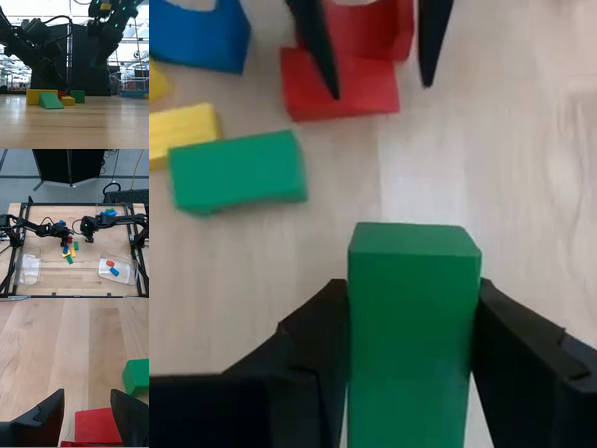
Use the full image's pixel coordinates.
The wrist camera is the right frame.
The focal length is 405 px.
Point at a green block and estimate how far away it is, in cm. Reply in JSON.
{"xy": [236, 171], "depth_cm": 18.6}
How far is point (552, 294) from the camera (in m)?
0.214
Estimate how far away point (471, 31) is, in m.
0.227
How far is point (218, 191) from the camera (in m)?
0.185
